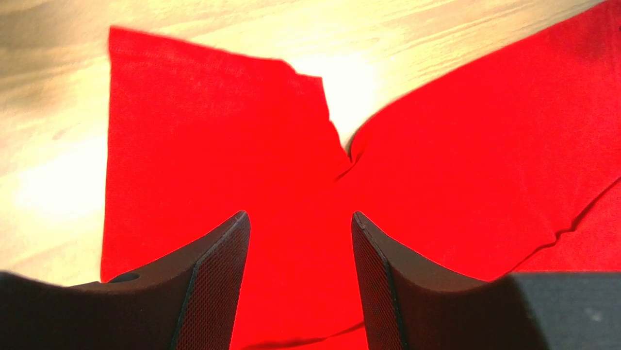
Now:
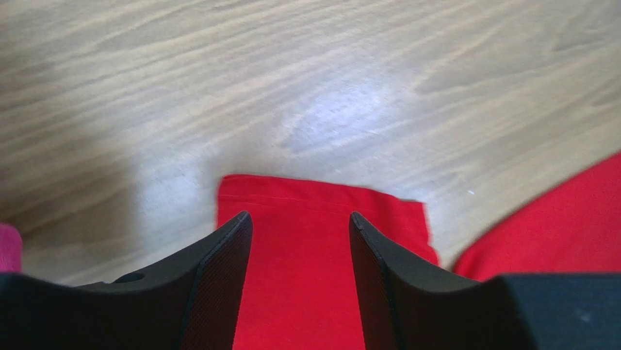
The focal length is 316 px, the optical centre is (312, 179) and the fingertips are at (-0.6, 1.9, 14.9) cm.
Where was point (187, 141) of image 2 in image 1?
out of view
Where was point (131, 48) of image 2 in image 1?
out of view
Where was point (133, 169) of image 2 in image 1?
out of view
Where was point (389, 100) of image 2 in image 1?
out of view
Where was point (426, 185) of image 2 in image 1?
[348, 47]
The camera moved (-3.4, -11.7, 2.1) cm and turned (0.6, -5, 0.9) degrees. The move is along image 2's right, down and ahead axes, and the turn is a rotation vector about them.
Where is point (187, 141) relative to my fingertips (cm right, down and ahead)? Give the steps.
In image 1: out of view, so can't triangulate
Estimated depth ≈ 20.4 cm
Right of the camera = (x - centre x) × depth / focal length = (187 - 312) × 20.4 / 316 = -8.1 cm
Down from the camera = (y - centre y) × depth / focal length = (141 - 179) × 20.4 / 316 = -2.5 cm
From the fingertips = (right, down, depth) - fingertips = (-8.1, -2.5, 20.4) - (-0.6, 1.9, 14.9) = (-7.5, -4.4, 5.5) cm
Would closing now pinch that exact spot? no
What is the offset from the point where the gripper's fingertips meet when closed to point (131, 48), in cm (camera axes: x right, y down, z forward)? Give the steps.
In image 1: out of view, so can't triangulate
Estimated depth ≈ 19.2 cm
Right of the camera = (x - centre x) × depth / focal length = (131 - 312) × 19.2 / 316 = -11.0 cm
Down from the camera = (y - centre y) × depth / focal length = (48 - 179) × 19.2 / 316 = -8.0 cm
From the fingertips = (right, down, depth) - fingertips = (-11.0, -8.0, 19.2) - (-0.6, 1.9, 14.9) = (-10.4, -9.9, 4.3) cm
Would closing now pinch that exact spot? no
